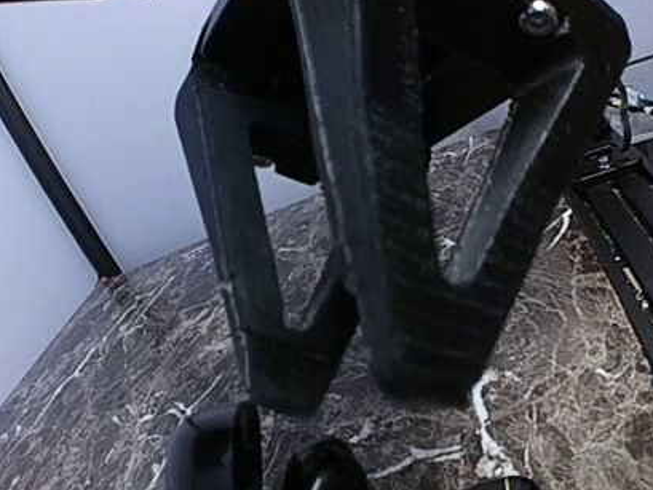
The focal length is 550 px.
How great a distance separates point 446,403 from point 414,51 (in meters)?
0.046

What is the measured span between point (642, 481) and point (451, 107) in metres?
0.189

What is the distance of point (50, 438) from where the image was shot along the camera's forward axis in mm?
476

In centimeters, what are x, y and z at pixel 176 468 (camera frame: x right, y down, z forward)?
(-2.4, 3.6, 8.1)

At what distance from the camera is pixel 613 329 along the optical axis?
288 millimetres

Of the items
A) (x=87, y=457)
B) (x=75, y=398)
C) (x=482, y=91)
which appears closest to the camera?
(x=482, y=91)

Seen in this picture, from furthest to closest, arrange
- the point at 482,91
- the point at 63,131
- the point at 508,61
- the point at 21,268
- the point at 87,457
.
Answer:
the point at 63,131, the point at 21,268, the point at 87,457, the point at 482,91, the point at 508,61

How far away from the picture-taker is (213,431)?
0.271 ft

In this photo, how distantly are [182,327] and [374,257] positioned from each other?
52.6 cm

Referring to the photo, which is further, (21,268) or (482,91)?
(21,268)

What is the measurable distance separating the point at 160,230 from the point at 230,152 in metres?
0.829

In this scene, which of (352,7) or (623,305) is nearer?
(352,7)

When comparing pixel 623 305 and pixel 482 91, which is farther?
pixel 623 305

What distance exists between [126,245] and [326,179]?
3.053ft

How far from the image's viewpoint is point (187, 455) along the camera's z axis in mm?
81

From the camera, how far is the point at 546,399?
27.0cm

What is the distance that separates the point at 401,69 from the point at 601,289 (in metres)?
0.309

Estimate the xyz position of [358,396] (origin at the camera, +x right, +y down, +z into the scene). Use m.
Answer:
(0.021, 0.098, 0.346)

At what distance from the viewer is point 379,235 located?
0.065m

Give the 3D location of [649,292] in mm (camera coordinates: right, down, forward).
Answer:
(199, 27, 298)

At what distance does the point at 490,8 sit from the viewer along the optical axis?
83 mm

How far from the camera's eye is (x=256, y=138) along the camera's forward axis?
128 mm

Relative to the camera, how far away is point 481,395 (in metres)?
0.297
